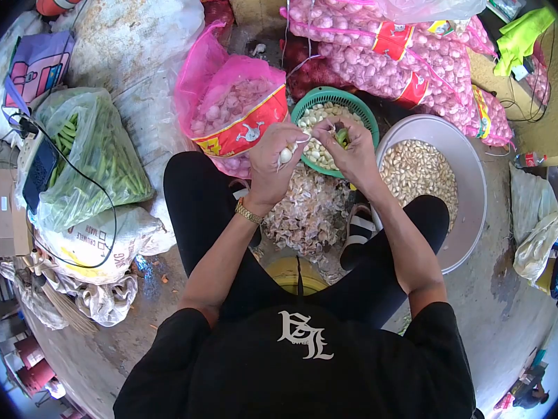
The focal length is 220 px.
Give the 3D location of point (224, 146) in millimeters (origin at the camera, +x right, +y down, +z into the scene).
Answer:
(-141, -159, 522)

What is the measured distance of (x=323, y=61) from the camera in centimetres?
63.0

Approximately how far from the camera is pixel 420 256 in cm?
28.3

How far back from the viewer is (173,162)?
362 millimetres

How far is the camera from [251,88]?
519 millimetres

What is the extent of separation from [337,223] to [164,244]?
0.62 meters

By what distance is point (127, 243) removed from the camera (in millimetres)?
406

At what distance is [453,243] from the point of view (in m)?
0.69

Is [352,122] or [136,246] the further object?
[136,246]

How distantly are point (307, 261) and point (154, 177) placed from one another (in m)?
0.60

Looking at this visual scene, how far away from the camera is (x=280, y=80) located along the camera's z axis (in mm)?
500

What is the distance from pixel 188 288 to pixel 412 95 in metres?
0.87

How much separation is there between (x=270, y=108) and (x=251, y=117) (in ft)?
0.17

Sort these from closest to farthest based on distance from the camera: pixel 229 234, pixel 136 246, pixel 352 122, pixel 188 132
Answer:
pixel 352 122, pixel 229 234, pixel 136 246, pixel 188 132

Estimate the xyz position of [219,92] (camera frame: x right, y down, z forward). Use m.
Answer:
(-0.163, -0.320, 0.512)

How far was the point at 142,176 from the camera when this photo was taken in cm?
43.4

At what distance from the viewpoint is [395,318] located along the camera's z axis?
37.1cm

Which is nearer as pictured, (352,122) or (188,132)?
(352,122)

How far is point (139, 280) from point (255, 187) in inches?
35.99

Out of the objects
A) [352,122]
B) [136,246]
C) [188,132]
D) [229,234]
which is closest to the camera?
[352,122]

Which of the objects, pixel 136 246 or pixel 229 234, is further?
pixel 136 246

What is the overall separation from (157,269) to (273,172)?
0.83 m

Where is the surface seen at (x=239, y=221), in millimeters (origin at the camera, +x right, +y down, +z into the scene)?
(-59, 18, 323)
